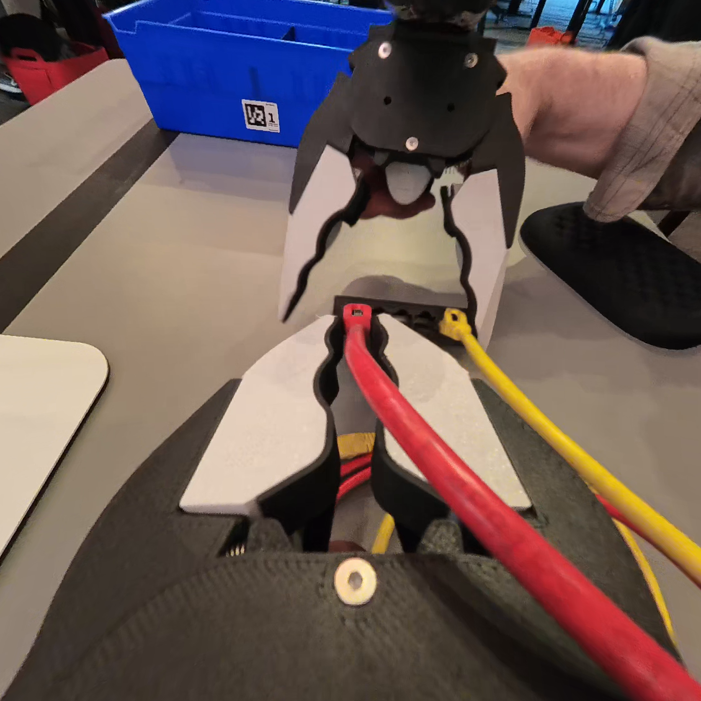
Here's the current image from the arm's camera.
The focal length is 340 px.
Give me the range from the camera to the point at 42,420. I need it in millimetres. 194 millimetres
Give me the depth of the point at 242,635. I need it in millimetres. 45 millimetres
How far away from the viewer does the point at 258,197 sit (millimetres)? 349 millimetres
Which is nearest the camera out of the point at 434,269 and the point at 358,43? the point at 434,269
